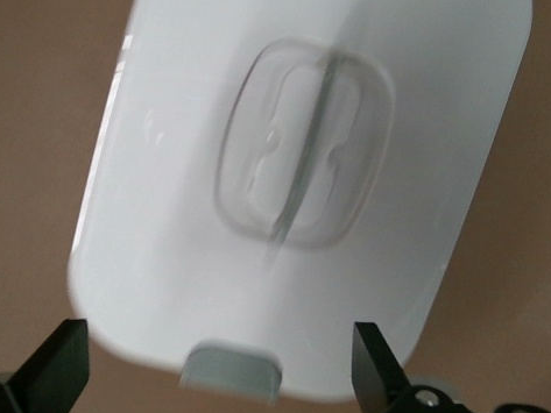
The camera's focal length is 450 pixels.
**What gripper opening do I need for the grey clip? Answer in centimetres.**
3.0 cm

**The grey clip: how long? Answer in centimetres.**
6.5 cm

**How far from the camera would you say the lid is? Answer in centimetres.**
27.0 cm

